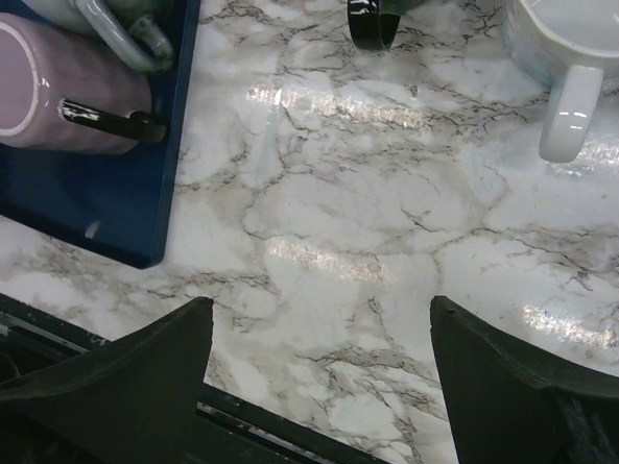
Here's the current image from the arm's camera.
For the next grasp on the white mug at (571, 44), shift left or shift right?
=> Right, no doubt.
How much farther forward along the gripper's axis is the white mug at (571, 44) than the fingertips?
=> Estimated 3.4 in.
